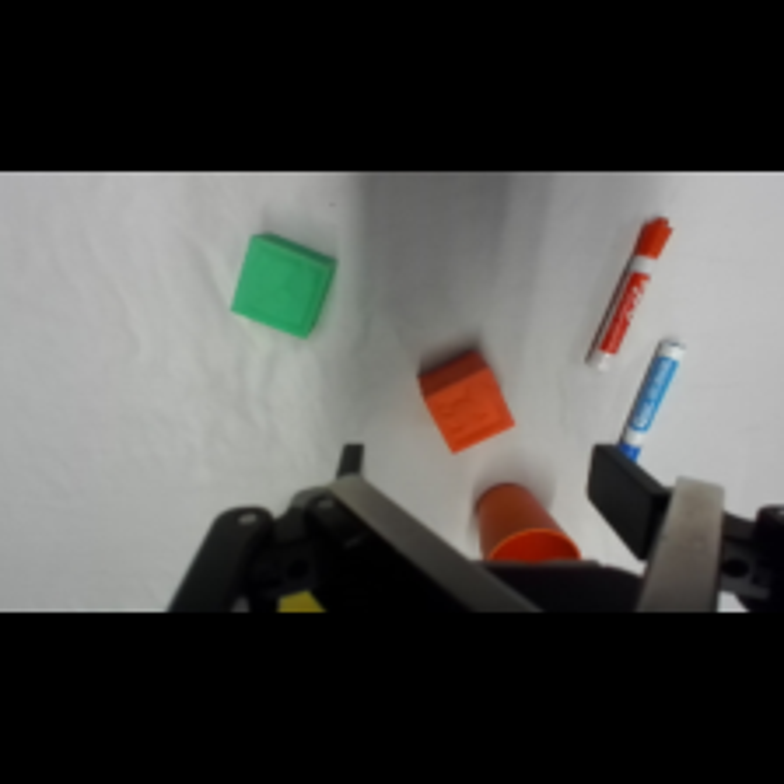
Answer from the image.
> Find the distance between the green cube at (285, 285) and the camera. Give it in cm.
Its depth is about 29.7 cm.
> Planning a pinch grasp on the red cube at (463, 397): how wide is it? Give it in cm.
I'd put it at 5.7 cm.
> From where this photo was taken, how far away is the blue marker at (652, 397)? Give it in cm.
It's about 37.8 cm away.
> What's the green cube at (285, 285)'s width? Give it in cm.
I'd estimate 5.7 cm.
